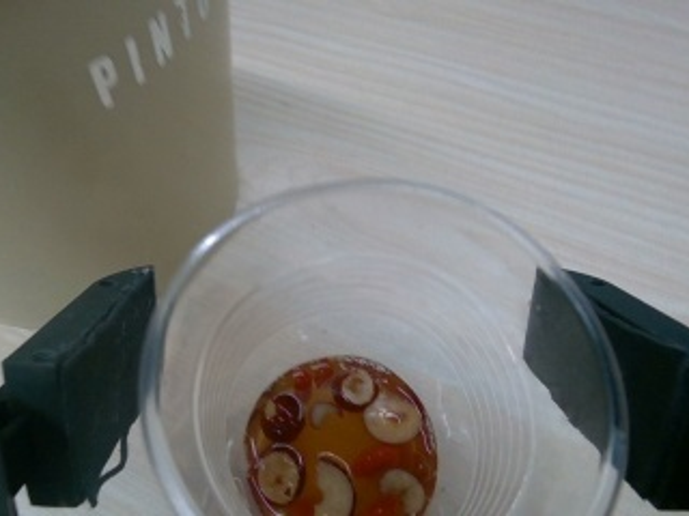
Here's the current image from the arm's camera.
Please compute the straight-line distance between the surface at (x=113, y=428) and the surface at (x=578, y=194).
Answer:
21.7 cm.
I'd like the distance from the camera to the surface at (x=644, y=351).
Answer:
7.5 cm.
Compute the norm of the vector from the surface at (x=649, y=267) to the surface at (x=302, y=56).
Answer:
20.4 cm.
Can you tell how far the surface at (x=113, y=428) is from the camera?
Answer:
7.4 cm.
depth from camera for the surface at (x=214, y=203)
Answer:
18.1 cm.
What depth does the camera see the surface at (x=649, y=267) at?
Answer:
20.4 cm.
what is distance of the surface at (x=578, y=194) to the camera
Answer:
22.5 cm.
